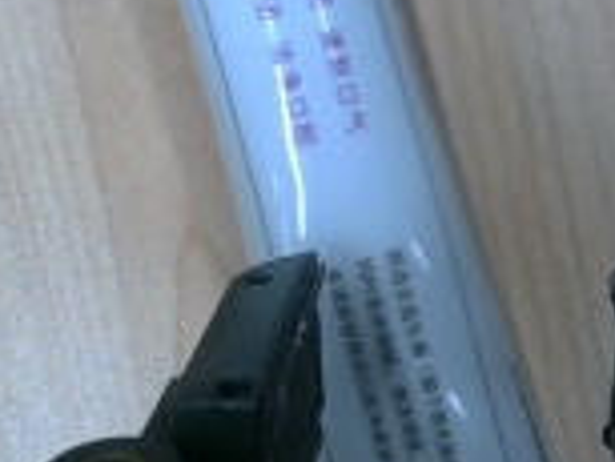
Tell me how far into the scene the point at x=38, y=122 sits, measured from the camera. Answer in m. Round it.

Looks like 0.14 metres.

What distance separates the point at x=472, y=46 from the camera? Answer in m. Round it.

I'd say 0.14 metres.

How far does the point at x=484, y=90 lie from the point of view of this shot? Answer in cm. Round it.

It's 14 centimetres away.

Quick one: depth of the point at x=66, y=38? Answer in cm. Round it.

The point at x=66, y=38 sits about 14 centimetres away.

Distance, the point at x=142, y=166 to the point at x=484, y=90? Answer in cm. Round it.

About 6 centimetres.

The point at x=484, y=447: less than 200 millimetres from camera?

yes

